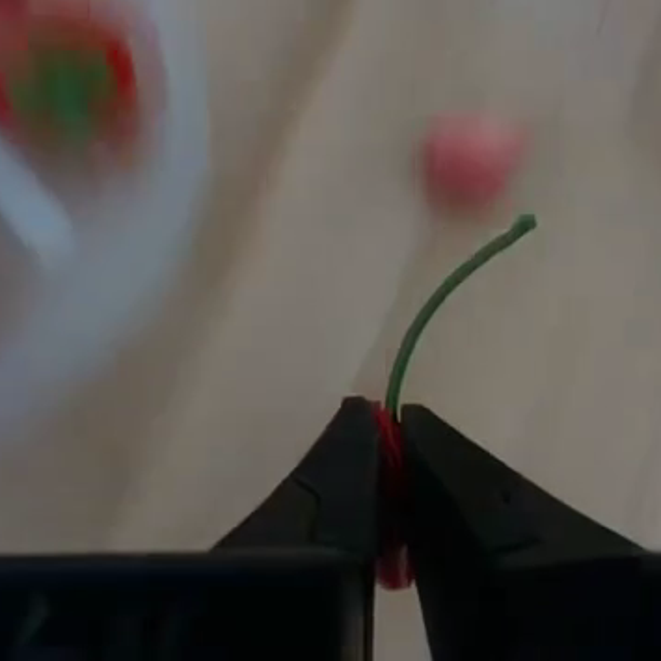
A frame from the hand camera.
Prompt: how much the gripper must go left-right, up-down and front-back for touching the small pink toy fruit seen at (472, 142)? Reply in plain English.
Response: Roughly 3.1 cm to the right, 4.7 cm up and 8.9 cm forward.

